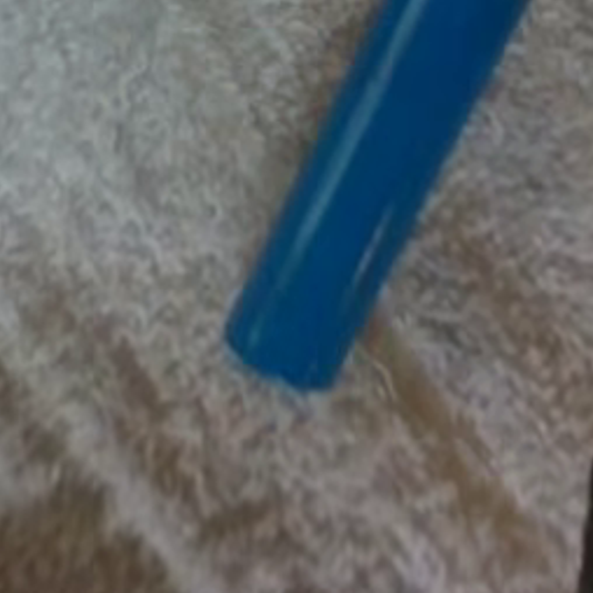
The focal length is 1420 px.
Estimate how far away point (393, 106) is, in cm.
19.5
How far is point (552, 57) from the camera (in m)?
0.202
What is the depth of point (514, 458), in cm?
21.6
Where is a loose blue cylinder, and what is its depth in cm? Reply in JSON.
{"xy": [374, 164], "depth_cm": 19.7}
